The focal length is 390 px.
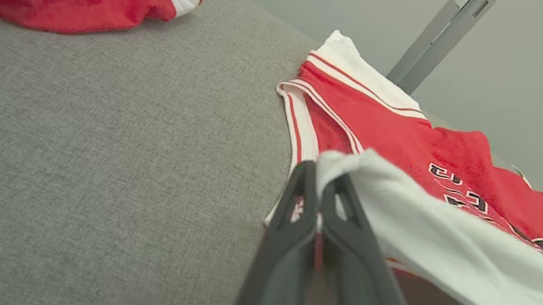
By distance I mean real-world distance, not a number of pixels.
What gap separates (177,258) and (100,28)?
0.169 m

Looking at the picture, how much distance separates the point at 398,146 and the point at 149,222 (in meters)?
0.227

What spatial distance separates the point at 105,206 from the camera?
194mm

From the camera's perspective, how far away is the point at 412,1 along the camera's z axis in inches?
27.89

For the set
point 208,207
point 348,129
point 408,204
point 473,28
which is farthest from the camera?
point 473,28

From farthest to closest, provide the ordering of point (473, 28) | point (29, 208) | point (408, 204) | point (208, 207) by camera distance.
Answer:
point (473, 28) > point (208, 207) > point (29, 208) > point (408, 204)

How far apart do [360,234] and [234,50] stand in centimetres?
28.9

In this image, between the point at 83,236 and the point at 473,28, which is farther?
the point at 473,28

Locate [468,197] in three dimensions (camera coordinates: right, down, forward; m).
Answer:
(0.183, 0.042, 0.343)

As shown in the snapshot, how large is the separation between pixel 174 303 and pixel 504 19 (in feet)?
2.596

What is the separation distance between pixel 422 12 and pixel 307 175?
0.739 meters

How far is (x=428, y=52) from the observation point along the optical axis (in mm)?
767

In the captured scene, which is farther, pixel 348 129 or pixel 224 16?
pixel 224 16

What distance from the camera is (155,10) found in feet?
0.951

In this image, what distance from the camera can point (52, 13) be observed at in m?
0.249

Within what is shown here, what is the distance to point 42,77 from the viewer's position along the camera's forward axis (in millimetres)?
225

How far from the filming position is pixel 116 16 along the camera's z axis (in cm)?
27.5

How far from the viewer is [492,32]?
0.720 meters

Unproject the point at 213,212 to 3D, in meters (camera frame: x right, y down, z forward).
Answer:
(-0.032, 0.033, 0.219)

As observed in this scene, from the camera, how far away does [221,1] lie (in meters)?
0.410

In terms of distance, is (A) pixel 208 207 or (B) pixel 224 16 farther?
(B) pixel 224 16

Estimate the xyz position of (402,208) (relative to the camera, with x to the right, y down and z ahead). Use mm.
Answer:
(37, 16, 107)

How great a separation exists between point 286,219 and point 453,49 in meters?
0.797
